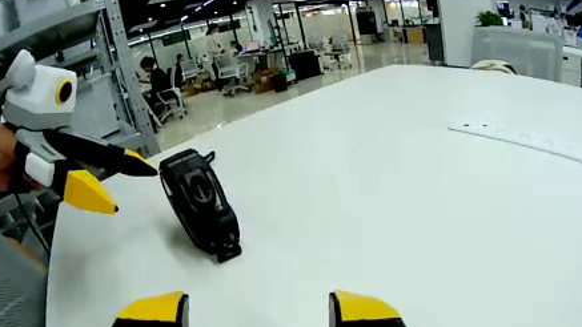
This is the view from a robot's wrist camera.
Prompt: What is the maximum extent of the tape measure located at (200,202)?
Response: approx. 10.5 cm

